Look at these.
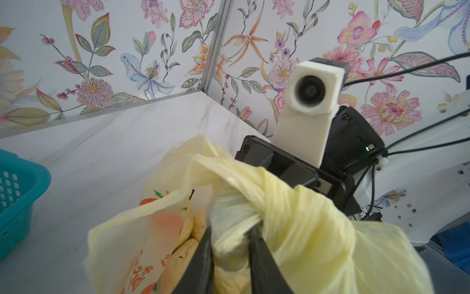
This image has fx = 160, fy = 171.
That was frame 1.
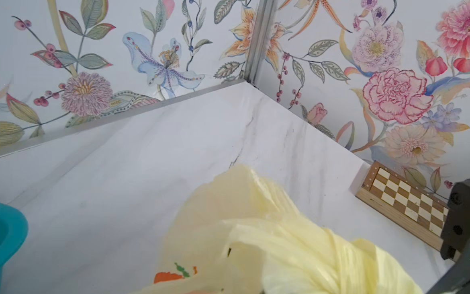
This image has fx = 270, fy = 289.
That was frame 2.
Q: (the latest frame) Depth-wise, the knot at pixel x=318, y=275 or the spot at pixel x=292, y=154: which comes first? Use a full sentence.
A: Of the knot at pixel x=318, y=275 and the spot at pixel x=292, y=154, nearest the camera position is the knot at pixel x=318, y=275.
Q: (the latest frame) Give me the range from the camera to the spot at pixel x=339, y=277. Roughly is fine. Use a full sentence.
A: Relative to the camera, the spot at pixel x=339, y=277 sits at a depth of 4 inches.
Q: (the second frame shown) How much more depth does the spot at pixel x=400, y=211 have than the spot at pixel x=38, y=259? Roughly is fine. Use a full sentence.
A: The depth of the spot at pixel x=400, y=211 exceeds that of the spot at pixel x=38, y=259 by 5 inches.
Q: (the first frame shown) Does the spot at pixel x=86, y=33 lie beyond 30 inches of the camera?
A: No.
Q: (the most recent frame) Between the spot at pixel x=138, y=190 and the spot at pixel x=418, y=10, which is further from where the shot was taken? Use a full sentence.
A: Comparing the spot at pixel x=418, y=10 with the spot at pixel x=138, y=190, the object at greater depth is the spot at pixel x=418, y=10.
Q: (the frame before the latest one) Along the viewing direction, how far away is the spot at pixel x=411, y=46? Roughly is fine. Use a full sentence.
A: The camera is separated from the spot at pixel x=411, y=46 by 18 inches.
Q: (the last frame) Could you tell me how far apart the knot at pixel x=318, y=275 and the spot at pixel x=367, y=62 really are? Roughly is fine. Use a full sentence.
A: In the real scene, the knot at pixel x=318, y=275 and the spot at pixel x=367, y=62 are separated by 27 inches, point to point.
